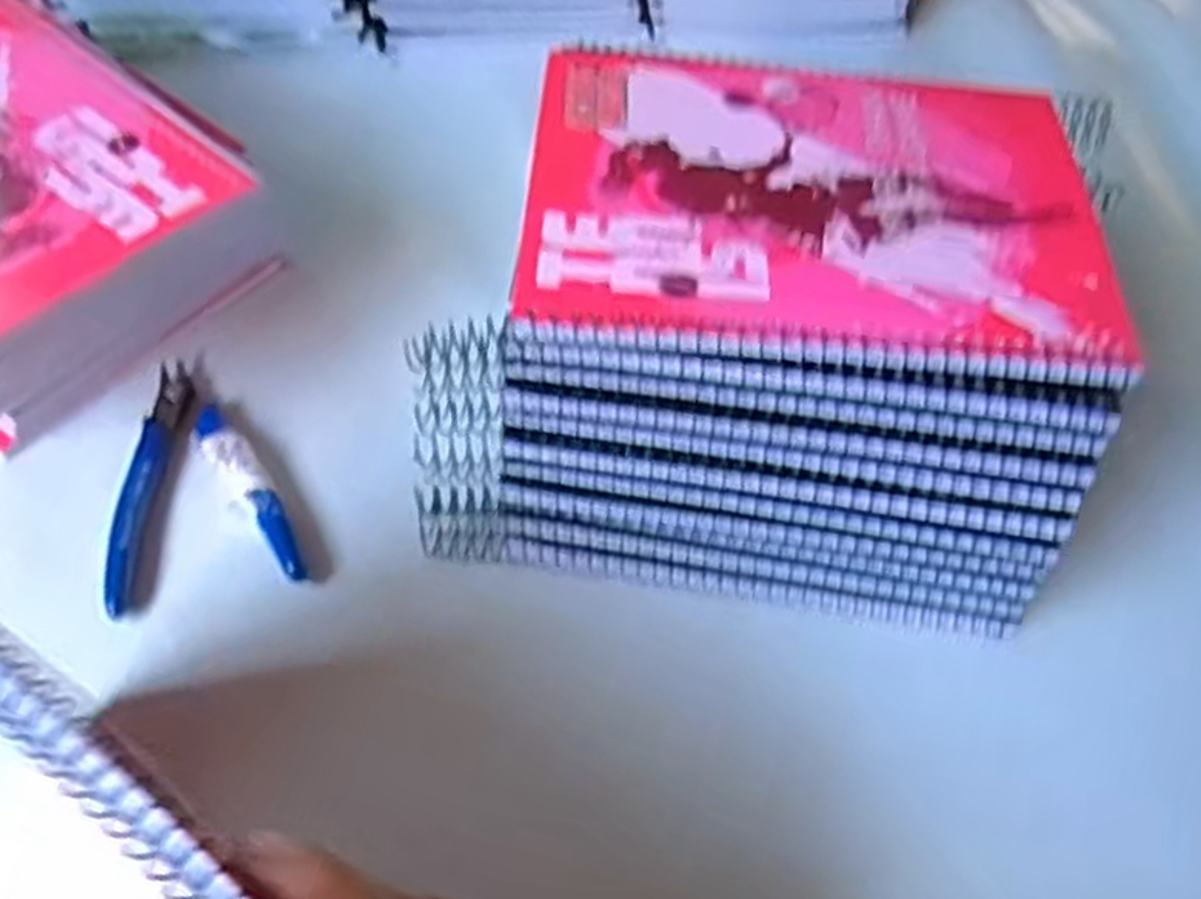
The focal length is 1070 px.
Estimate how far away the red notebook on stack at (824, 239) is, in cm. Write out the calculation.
Opposite edges: (526, 188), (1106, 243)
True size across the view: about 20.3 cm
Size in the image = sqrt((1106 - 526)^2 + (243 - 188)^2) = 583 px
Distance from the camera = focal length * true size / size in the image = 1070 * 20.3 / 583 = 37.3 cm
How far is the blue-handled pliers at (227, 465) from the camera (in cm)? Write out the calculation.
Opposite edges: (181, 361), (113, 620)
True size across the view: about 10.5 cm
Size in the image = sqrt((181 - 113)^2 + (620 - 361)^2) = 268 px
Distance from the camera = focal length * true size / size in the image = 1070 * 10.5 / 268 = 41.9 cm
